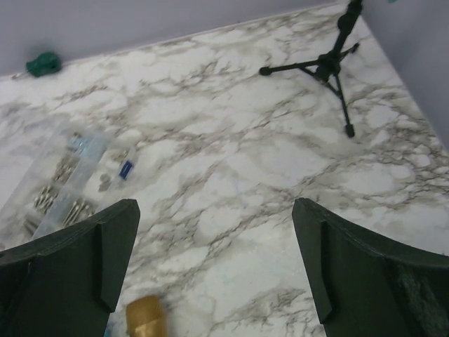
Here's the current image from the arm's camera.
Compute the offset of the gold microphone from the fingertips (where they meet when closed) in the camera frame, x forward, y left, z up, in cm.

(18.2, 9.2, -15.5)

